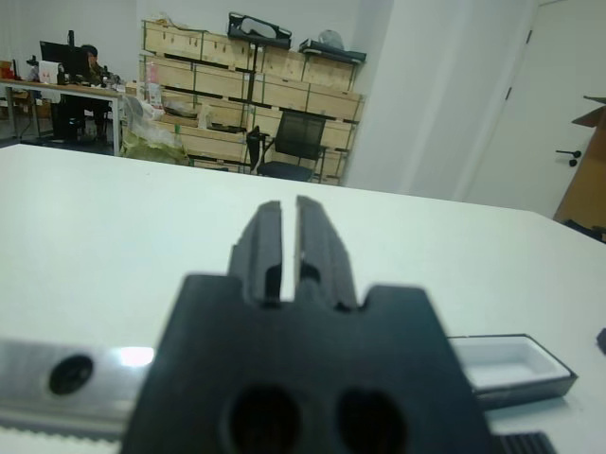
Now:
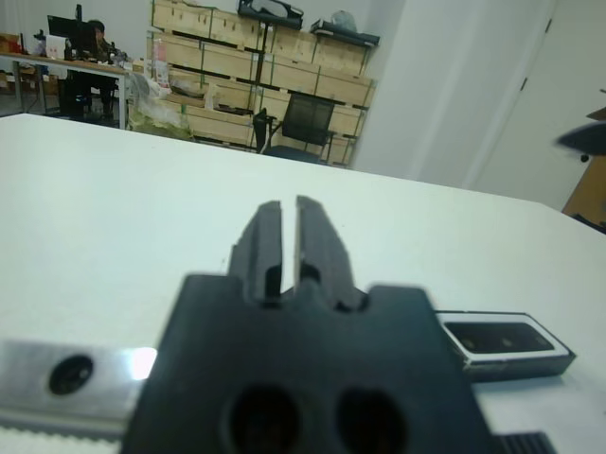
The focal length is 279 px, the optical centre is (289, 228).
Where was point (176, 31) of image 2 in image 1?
[168, 54]
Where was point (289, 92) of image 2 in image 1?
[280, 109]
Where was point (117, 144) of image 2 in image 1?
[110, 170]
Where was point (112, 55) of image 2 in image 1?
[105, 78]
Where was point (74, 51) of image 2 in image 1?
[67, 75]
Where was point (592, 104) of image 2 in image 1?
[576, 110]
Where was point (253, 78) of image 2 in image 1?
[245, 97]
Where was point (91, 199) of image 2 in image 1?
[82, 230]
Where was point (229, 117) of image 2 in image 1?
[222, 135]
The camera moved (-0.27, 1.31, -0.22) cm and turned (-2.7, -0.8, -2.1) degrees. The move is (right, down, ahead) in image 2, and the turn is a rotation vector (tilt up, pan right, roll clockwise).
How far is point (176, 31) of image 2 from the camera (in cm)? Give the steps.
Same point in image 1: (168, 54)
Lens distortion: small
With the camera's turn undone = (168, 54) rotated by (2.7, 0.8, 2.1) degrees = (176, 32)
Shift in y = 32 - 31 = 1 px, too small to triangulate
Estimated depth: about 283.9 cm
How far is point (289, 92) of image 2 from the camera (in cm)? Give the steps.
Same point in image 1: (280, 109)
Lens distortion: small
With the camera's turn undone = (280, 109) rotated by (2.7, 0.8, 2.1) degrees = (288, 93)
Shift in x = 288 - 289 = -1 px, too small to triangulate
Estimated depth: about 285.9 cm
